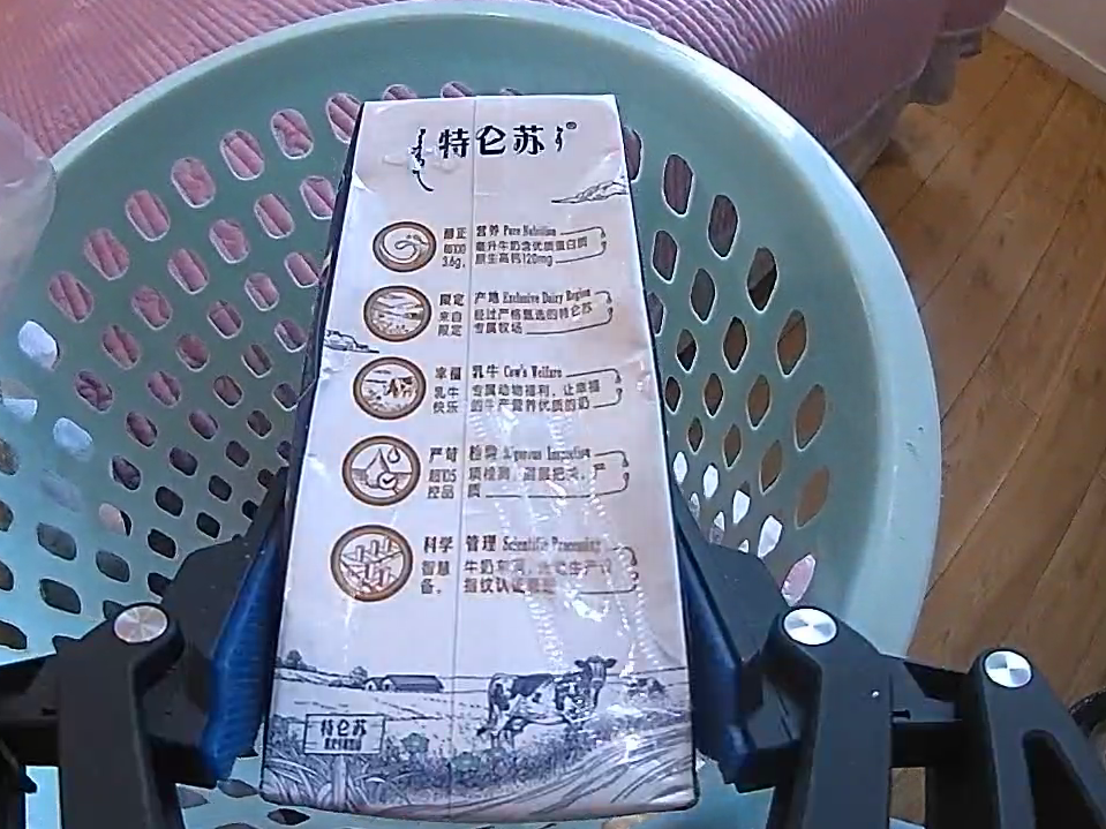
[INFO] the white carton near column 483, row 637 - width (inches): 2.1
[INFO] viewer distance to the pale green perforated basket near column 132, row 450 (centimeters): 23.9
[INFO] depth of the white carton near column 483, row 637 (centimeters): 8.6
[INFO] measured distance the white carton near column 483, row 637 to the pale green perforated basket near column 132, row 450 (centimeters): 20.2
